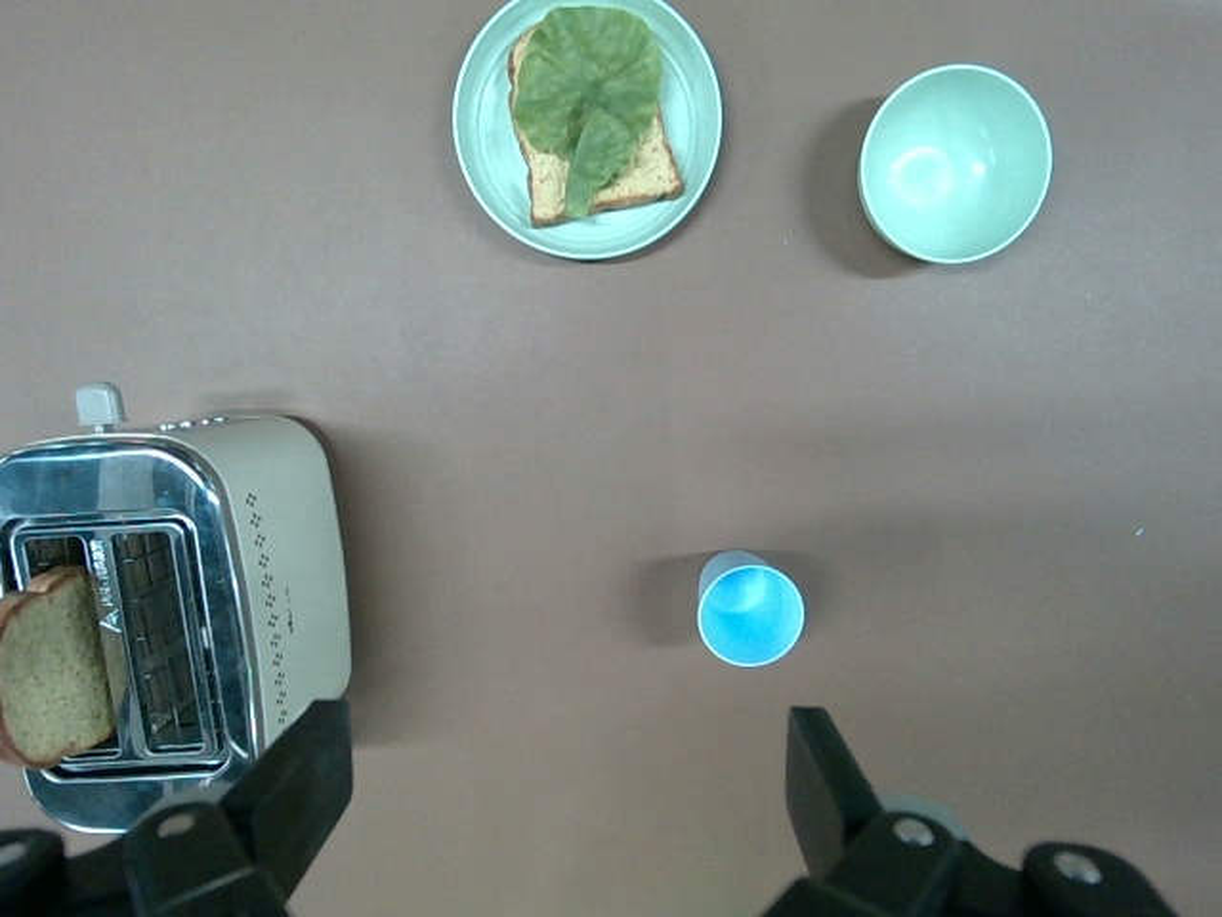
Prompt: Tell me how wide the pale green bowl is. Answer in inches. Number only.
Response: 5.2

